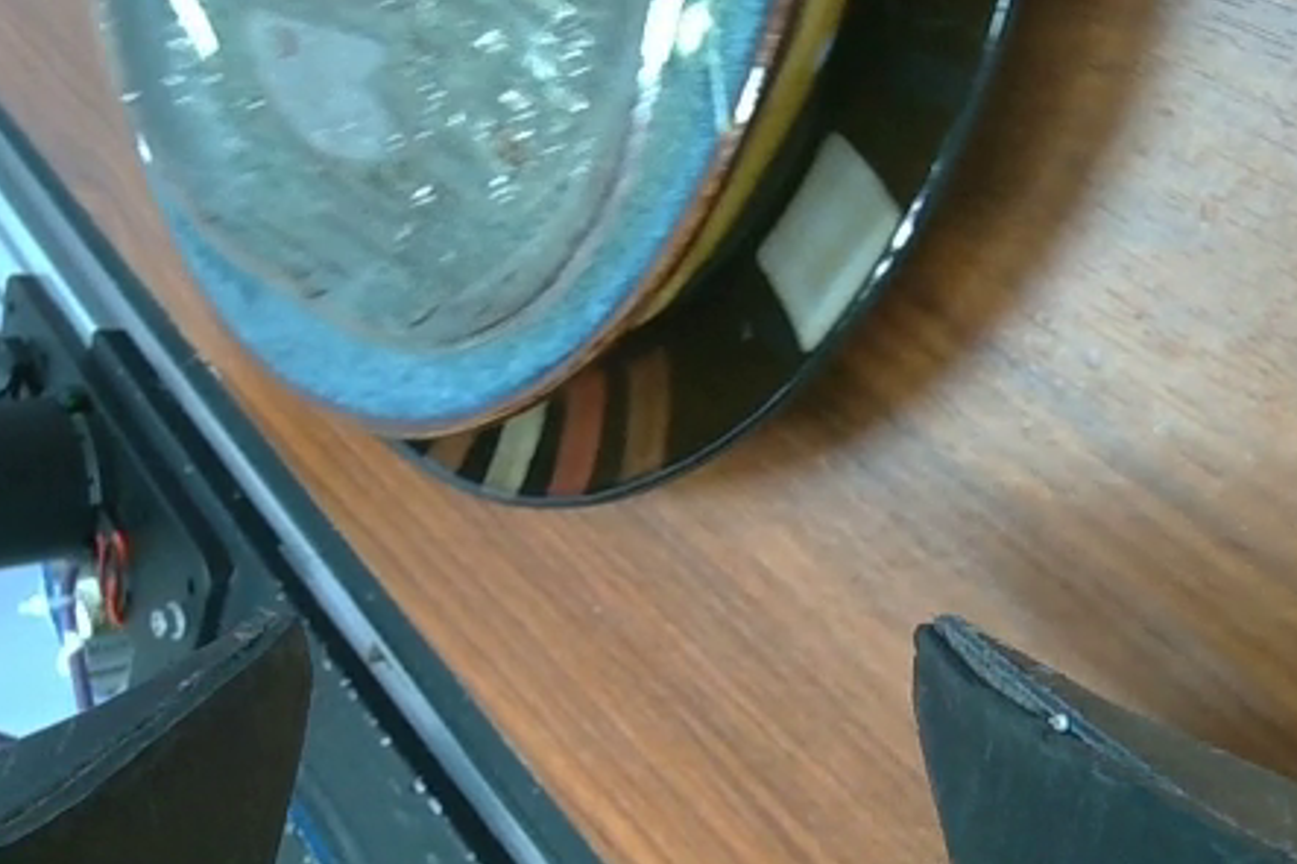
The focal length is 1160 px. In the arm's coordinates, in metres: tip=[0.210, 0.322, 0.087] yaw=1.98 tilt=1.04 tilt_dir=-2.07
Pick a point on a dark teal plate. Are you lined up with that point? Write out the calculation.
Dark teal plate: at (718, 364)
Where the gripper would land if lowered straight down: (920, 565)
Offset right in the image ≈ -0.027 m
Offset up in the image ≈ 0.035 m
Image right, in the arm's axes = (cos(yaw), sin(yaw)) = (cos(1.98), sin(1.98)) = (-0.398, 0.917)
Image up, in the arm's axes = (-sin(yaw), cos(yaw)) = (-0.917, -0.398)
Move = offset right × image right + offset up × image up = -0.027 × (-0.398, 0.917) + 0.035 × (-0.917, -0.398) = (-0.021, -0.039) m
Target = tip + move = (0.210, 0.322) + (-0.021, -0.039) = (0.189, 0.283) m
Length of the move = √((-0.021)² + (-0.039)²) = 0.044 m
Lined up (within 0.02 m)? 0.044 ≥ 0.02, so no
